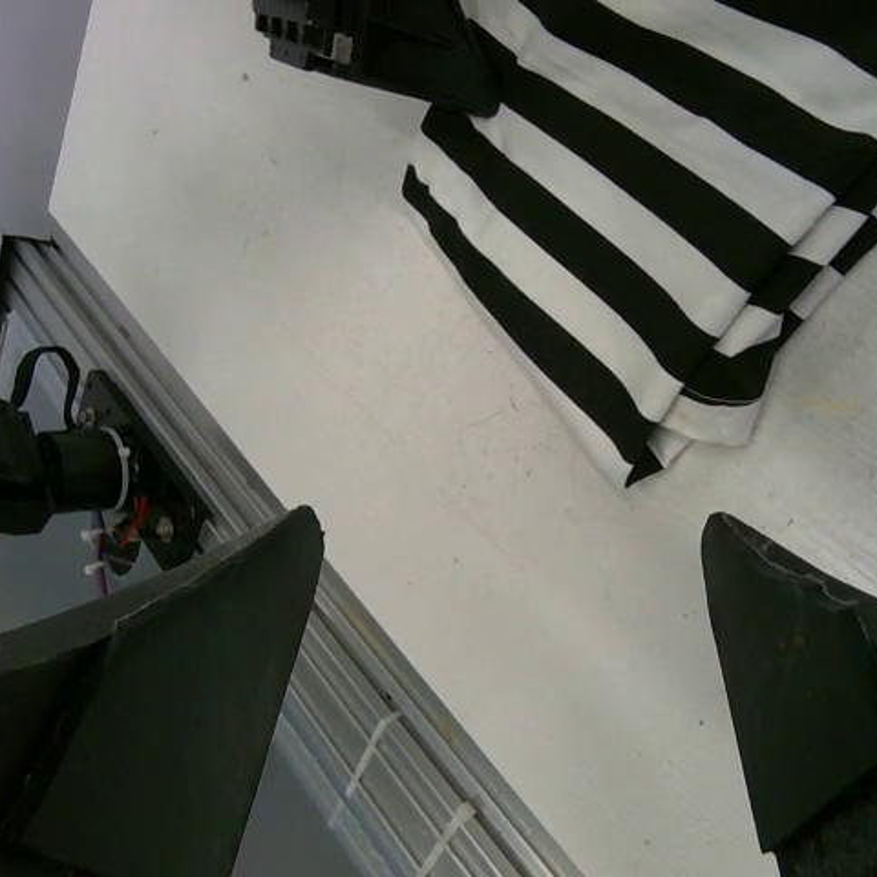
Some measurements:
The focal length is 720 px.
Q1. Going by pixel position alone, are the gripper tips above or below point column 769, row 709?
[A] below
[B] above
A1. [B]

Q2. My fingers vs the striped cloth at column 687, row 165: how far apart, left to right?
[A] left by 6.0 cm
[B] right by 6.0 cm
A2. [B]

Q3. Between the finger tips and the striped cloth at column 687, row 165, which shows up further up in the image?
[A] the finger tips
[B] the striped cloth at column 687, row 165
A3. [B]

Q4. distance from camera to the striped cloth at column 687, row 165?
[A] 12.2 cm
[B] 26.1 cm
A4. [B]

